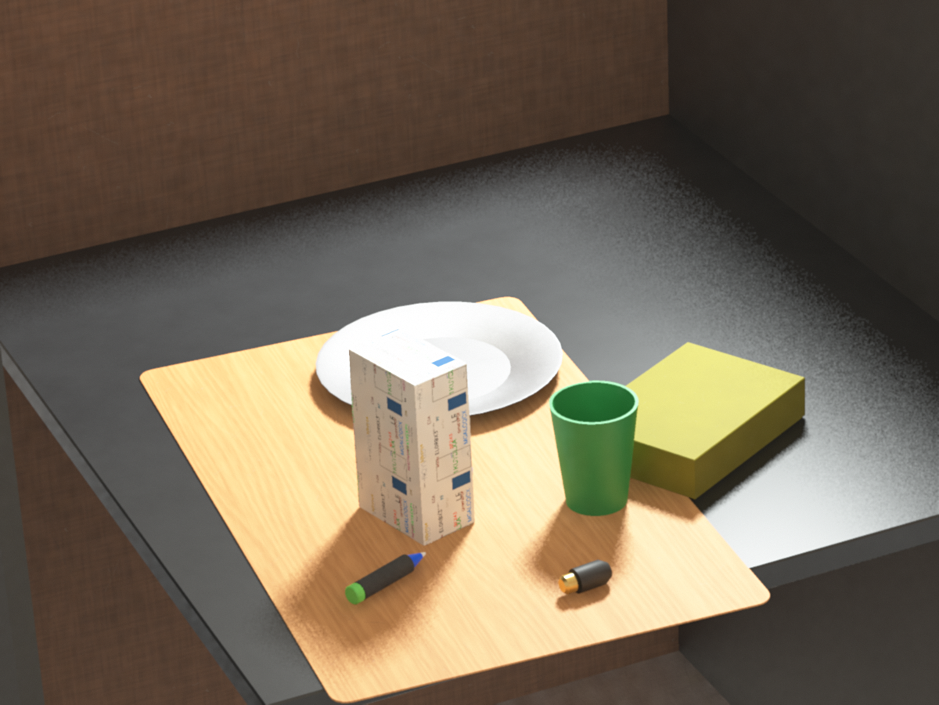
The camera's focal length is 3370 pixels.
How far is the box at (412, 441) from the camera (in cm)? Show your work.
Actual size ≈ 19.6 cm
Edge pixels: (405, 331), (420, 542)
Size in pixels = √((420 − 405)² + (542 − 331)²) = 212 px
Distance = focal length × actual size / size in pixels = 3370 × 19.6 / 212 = 311.6 cm
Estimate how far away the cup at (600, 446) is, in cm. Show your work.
Actual size ≈ 12.5 cm
Edge pixels: (590, 381), (612, 513)
Size in pixels = √((612 − 590)² + (513 − 381)²) = 134 px
Distance = focal length × actual size / size in pixels = 3370 × 12.5 / 134 = 314.4 cm
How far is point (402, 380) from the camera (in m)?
3.04
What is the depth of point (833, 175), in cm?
360.2
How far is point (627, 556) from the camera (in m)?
3.08
